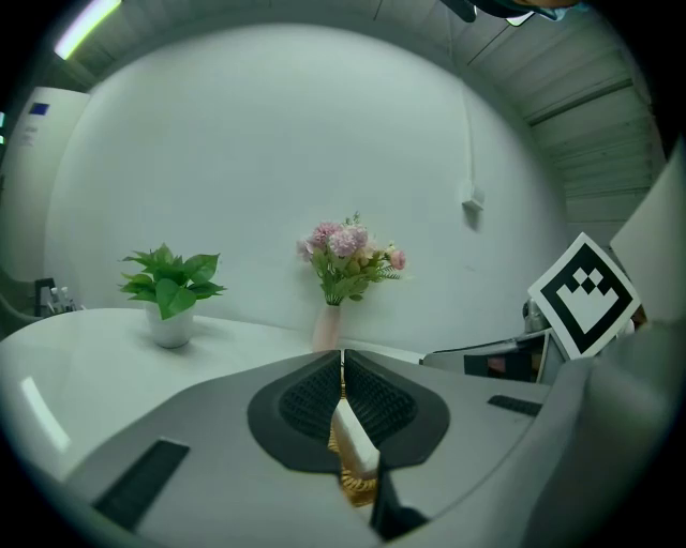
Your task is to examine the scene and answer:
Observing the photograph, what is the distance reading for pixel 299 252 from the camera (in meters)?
0.323

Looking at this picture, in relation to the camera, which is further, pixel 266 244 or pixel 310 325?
pixel 310 325

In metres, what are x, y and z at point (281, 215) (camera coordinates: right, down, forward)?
(-0.164, -0.155, 0.407)

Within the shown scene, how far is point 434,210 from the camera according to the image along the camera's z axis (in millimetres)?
495

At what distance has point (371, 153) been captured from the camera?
433 mm

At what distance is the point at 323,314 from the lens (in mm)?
365

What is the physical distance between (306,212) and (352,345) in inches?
15.84

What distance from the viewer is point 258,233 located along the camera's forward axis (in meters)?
0.401

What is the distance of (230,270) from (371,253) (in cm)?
37.5

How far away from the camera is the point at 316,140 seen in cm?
39.9

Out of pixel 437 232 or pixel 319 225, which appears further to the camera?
pixel 437 232

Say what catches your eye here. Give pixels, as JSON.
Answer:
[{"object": "tissue pack", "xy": [354, 441]}]

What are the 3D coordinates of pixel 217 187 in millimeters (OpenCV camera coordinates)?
(-356, -243, 361)

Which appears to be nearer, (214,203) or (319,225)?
(319,225)

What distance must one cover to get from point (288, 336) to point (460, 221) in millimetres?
713

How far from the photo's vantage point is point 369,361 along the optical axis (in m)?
0.088

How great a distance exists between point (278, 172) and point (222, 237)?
236 mm

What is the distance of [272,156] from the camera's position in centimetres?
38.2
